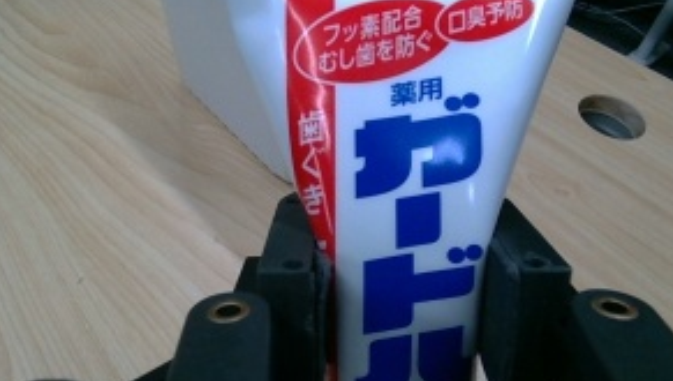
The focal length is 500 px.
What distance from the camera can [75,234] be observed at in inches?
10.76

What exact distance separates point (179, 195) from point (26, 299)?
3.60 inches

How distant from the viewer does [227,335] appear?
63 mm

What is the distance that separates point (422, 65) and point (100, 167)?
280mm

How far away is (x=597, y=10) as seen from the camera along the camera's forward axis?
1752mm

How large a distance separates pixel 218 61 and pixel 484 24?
0.776ft

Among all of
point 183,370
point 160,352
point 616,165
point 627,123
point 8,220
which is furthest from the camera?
point 627,123

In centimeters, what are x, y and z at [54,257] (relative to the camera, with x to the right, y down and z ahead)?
(-14.7, 3.5, 26.4)

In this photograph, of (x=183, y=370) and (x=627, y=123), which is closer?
(x=183, y=370)

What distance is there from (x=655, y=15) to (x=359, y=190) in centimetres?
209.5

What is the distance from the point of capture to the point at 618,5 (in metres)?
1.786

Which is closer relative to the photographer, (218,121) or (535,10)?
(535,10)

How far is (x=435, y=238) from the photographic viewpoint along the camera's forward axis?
7.8 cm

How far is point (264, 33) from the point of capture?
0.233ft

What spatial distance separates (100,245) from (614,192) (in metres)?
0.310

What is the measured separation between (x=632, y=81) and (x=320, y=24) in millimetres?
413

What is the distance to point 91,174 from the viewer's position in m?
0.300

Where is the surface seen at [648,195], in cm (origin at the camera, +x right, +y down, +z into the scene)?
(20.3, 0.3, 32.0)

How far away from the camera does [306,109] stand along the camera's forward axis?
7.3 centimetres

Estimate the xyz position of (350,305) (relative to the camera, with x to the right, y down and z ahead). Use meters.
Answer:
(0.002, 0.019, 0.081)

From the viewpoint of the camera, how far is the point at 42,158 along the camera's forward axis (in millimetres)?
306

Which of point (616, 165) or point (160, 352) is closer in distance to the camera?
point (160, 352)

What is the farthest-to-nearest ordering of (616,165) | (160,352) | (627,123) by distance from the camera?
(627,123)
(616,165)
(160,352)
